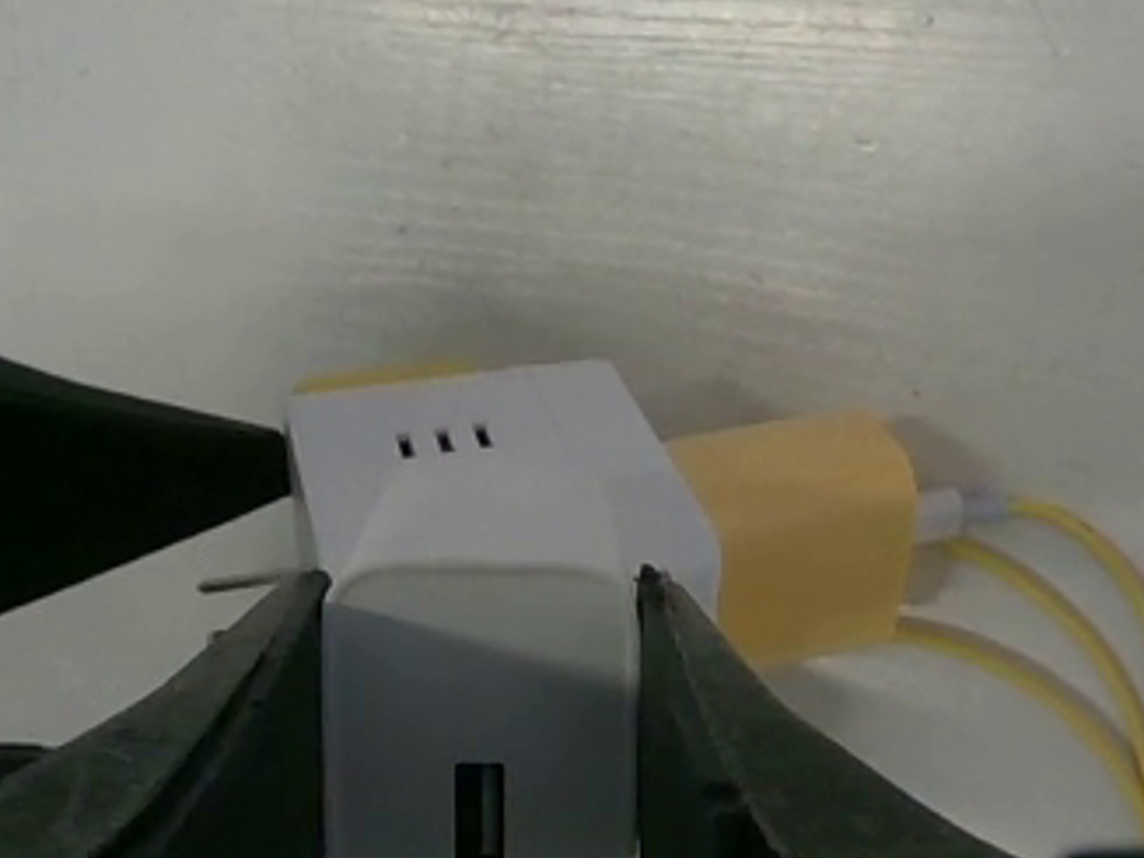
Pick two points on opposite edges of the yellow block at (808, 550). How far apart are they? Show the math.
True span: about 4.2 cm
Edges: (783, 422), (829, 652)
Apparent span = sqrt((829 - 783)^2 + (652 - 422)^2) = 235 px
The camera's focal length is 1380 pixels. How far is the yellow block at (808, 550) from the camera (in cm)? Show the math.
Depth = focal length * true span / apparent span = 1380 * 4.2 / 235 = 24.7 cm
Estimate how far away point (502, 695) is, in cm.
13.8
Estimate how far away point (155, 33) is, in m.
0.332
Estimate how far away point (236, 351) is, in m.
0.333
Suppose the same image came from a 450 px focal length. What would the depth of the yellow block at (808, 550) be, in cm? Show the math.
Depth = focal length * true span / apparent span = 450 * 4.2 / 235 = 8.0 cm
